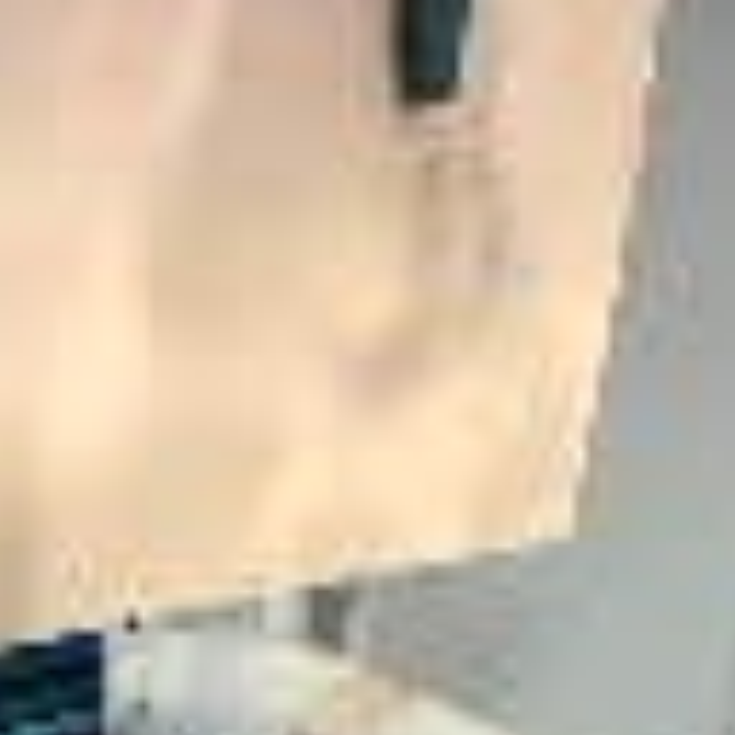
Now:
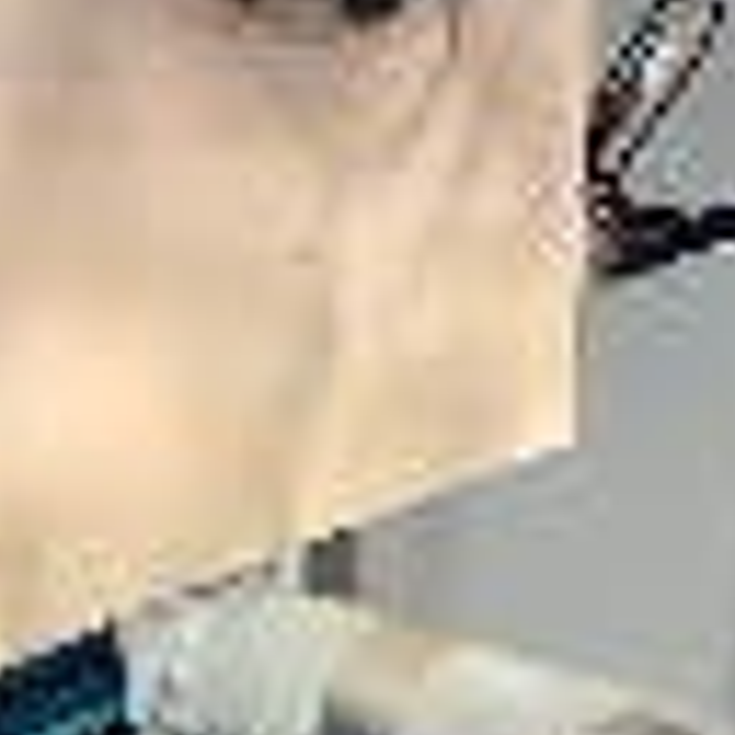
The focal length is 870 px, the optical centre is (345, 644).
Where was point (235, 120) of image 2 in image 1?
[283, 176]
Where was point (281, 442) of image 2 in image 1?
[287, 488]
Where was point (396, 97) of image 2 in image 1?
[440, 178]
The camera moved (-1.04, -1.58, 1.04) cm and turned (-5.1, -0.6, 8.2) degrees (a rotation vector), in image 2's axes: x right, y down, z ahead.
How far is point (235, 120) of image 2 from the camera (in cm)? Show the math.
Match in image 1: (283, 176)
Lens distortion: too large to triangulate
Estimated depth ≈ 36.8 cm
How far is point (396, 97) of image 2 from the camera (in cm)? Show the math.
Match in image 1: (440, 178)
Lens distortion: too large to triangulate
Estimated depth ≈ 44.7 cm
